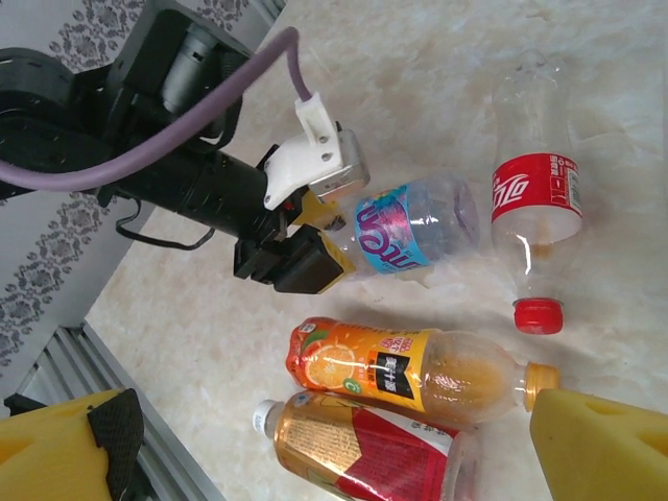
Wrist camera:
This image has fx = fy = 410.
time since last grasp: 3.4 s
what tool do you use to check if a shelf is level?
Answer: a spirit level
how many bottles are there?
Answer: there are four bottles.
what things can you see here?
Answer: i can see a black robot arm with a purple cable, some plastic drink bottles, yellow gripper fingers, metal rails and a patterned wall covering.
What's the distance from my viewpoint to the orange bottle seen at [407, 365]? Tell me briefly.
Answer: Maybe 28.6 cm.
Measured from the camera, is the spot at [637, 440] farther than the spot at [637, 174]?
Answer: No.
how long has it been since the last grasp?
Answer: 3.4 seconds
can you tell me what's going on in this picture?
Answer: a black robot arm is gripping a clear plastic bottle with a blue and pink label, with other drink bottles lying nearby on a pale marbled surface.
